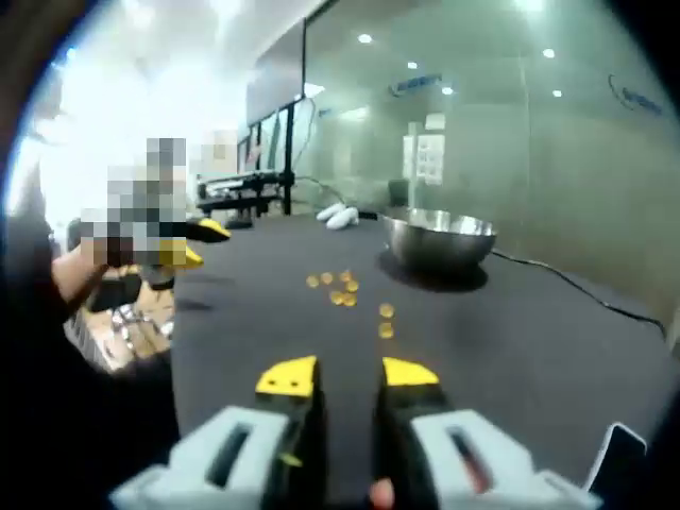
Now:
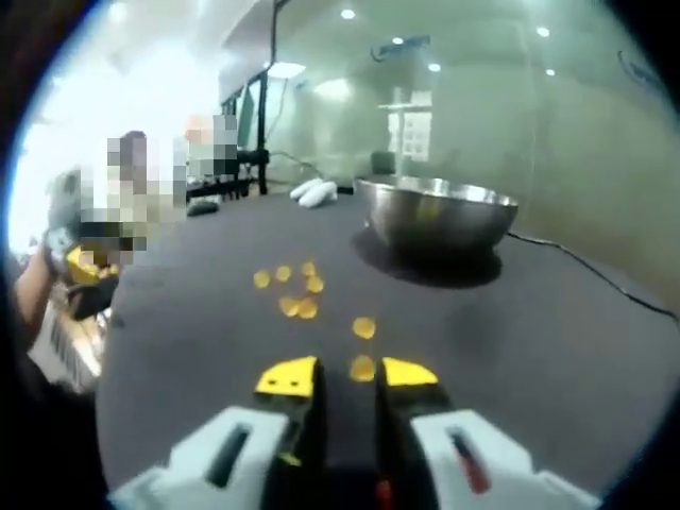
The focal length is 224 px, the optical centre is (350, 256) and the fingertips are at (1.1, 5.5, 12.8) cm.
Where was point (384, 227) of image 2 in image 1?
[400, 251]
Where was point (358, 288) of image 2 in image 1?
[382, 291]
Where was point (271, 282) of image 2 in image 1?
[319, 283]
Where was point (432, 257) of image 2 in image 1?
[436, 273]
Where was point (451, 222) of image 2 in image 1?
[447, 249]
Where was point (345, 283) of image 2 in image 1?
[370, 290]
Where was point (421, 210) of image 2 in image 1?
[425, 240]
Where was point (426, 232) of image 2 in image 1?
[430, 255]
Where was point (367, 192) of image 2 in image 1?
[387, 225]
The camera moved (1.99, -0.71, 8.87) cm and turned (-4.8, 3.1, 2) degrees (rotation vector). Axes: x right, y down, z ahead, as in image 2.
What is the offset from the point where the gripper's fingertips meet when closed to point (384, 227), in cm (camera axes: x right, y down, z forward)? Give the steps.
In image 1: (400, 251)
Lens distortion: small
Corrected for the turn = (400, 251) rotated by (4.8, -3.1, -2) degrees = (387, 231)
Disparity in y = 231 − 227 = 4 px, too small to triangulate
Depth ≈ 21.7 cm
Right of the camera = (x − centre x) × depth / focal length = (384 − 350) × 21.7 / 224 = 3.3 cm
Down from the camera = (y − centre y) × depth / focal length = (227 − 256) × 21.7 / 224 = -2.8 cm
Offset = (right, down, depth) − fingertips = (3.3, -2.8, 21.7) − (1.1, 5.5, 12.8) = (2.2, -8.3, 8.9) cm
Would closing now pinch that exact spot? no
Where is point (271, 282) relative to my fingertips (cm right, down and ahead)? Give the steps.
In image 1: (319, 283)
Lens distortion: too large to triangulate
Depth ≈ 21.2 cm
Right of the camera ≈ -7.9 cm
Down from the camera ≈ 2.5 cm
Offset = (right, down, depth) − fingertips = (-7.9, 2.5, 21.2) − (1.1, 5.5, 12.8) = (-9.0, -3.0, 8.4) cm
Would closing now pinch that exact spot? no
